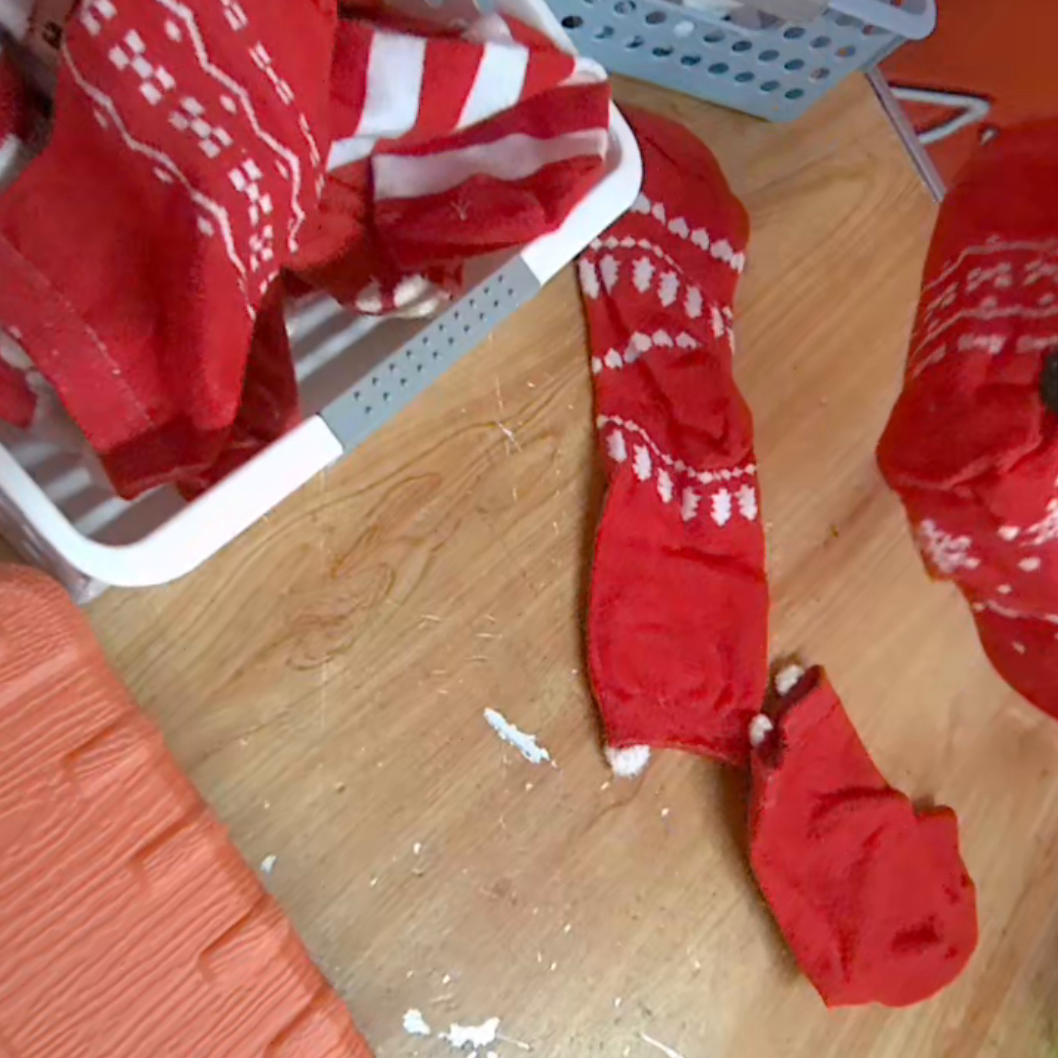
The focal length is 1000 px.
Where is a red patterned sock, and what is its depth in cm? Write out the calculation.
Location: (684, 549)
Endpoints: (664, 121), (680, 748)
Size in the image = sqrt((680 - 664)**2 + (748 - 121)**2) = 627 px
True size ~ 25.0 cm
Distance = focal length * true size / size in the image = 1000 * 25.0 / 627 = 39.9 cm
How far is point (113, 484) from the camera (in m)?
0.243
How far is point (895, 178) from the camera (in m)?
0.520
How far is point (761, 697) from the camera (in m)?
0.387
